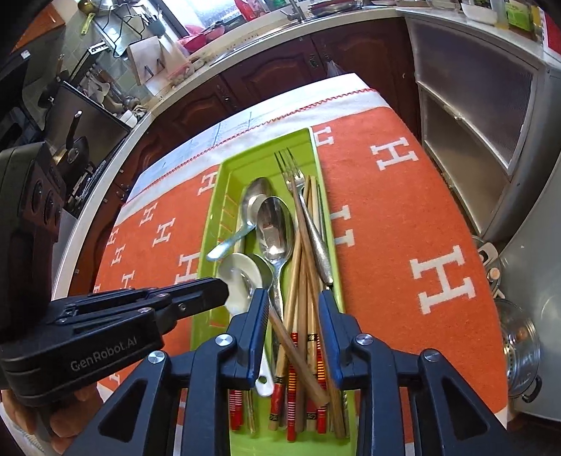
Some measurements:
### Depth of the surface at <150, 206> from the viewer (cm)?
42.2

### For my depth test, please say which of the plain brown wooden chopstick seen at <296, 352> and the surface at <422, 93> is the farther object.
surface at <422, 93>

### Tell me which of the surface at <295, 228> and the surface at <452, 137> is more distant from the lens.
surface at <452, 137>

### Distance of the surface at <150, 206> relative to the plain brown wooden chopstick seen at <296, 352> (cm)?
42.5

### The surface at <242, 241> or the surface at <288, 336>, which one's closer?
surface at <288, 336>

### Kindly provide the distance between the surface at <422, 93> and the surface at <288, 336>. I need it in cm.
100.4

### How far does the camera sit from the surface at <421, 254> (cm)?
15.5

